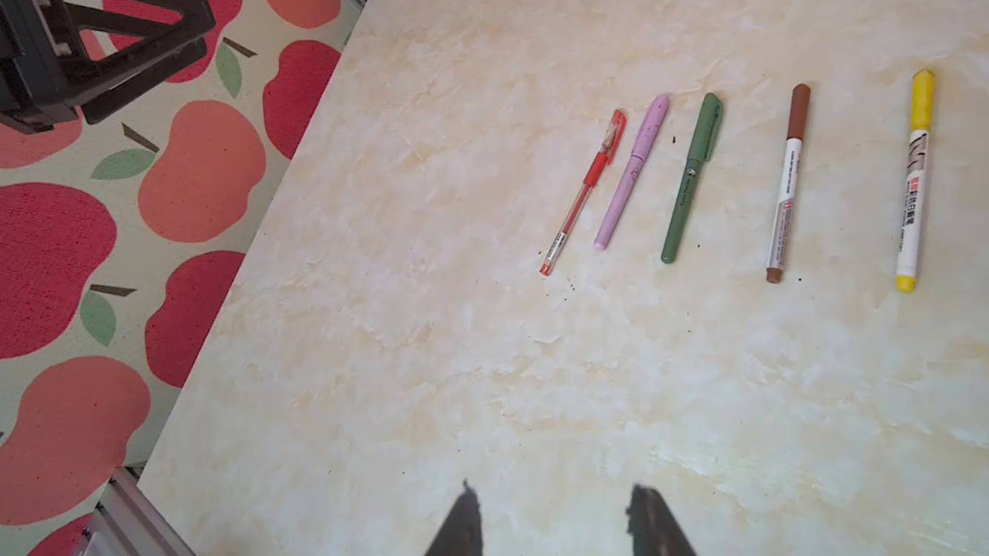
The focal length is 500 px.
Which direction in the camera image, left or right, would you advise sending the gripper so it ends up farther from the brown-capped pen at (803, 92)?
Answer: left
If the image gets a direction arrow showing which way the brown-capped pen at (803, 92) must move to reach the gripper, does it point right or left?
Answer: left
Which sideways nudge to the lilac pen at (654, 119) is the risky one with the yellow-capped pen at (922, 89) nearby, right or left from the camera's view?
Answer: right
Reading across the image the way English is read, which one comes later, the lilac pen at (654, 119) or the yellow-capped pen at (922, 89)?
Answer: the yellow-capped pen
